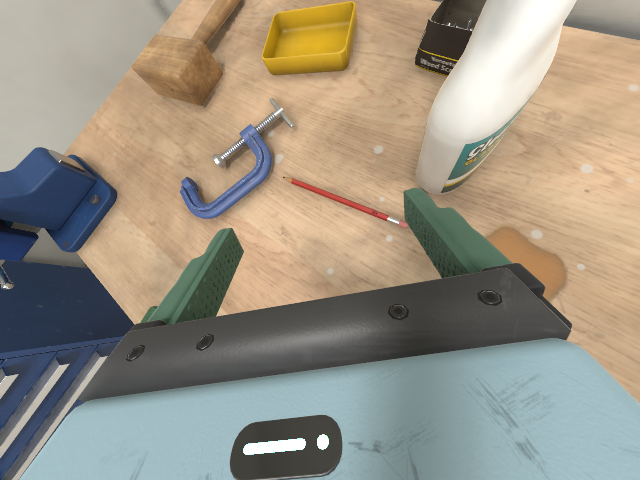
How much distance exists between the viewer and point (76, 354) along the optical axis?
0.776 m

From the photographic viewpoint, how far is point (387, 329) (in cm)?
5.5

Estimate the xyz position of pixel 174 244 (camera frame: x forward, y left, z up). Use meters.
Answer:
(0.357, 0.215, -0.007)

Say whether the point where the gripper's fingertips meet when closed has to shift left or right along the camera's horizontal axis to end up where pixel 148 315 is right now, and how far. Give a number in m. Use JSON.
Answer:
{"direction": "left", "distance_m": 0.212}

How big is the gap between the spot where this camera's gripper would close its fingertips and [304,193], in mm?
177

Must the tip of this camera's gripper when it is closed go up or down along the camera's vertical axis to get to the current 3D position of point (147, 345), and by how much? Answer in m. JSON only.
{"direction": "down", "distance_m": 0.040}

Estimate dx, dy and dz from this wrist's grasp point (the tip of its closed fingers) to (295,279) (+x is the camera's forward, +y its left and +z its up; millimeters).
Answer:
(144, 29, -59)

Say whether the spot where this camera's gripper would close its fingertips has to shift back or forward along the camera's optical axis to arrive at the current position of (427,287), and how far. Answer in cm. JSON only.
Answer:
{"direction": "back", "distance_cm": 9.0}

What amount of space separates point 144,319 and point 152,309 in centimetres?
1.6

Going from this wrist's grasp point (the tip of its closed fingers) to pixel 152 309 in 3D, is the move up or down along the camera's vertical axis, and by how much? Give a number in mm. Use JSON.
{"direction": "down", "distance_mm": 97}

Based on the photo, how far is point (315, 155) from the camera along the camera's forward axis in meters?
0.330

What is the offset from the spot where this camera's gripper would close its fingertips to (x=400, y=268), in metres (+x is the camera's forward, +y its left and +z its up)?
(0.115, -0.091, -0.042)

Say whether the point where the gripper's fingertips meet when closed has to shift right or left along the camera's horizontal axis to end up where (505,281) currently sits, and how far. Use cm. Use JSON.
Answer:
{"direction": "right", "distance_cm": 4.6}

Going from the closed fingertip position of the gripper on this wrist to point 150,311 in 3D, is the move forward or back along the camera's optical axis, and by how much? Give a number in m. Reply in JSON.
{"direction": "forward", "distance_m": 0.149}

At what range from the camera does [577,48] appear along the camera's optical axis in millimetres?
274

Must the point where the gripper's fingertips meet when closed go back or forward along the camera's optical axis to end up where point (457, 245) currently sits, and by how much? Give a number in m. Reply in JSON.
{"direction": "back", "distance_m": 0.061}

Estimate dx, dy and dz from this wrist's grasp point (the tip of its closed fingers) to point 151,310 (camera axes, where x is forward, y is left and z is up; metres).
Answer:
(0.149, 0.209, -0.099)

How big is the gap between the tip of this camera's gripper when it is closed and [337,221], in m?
0.149
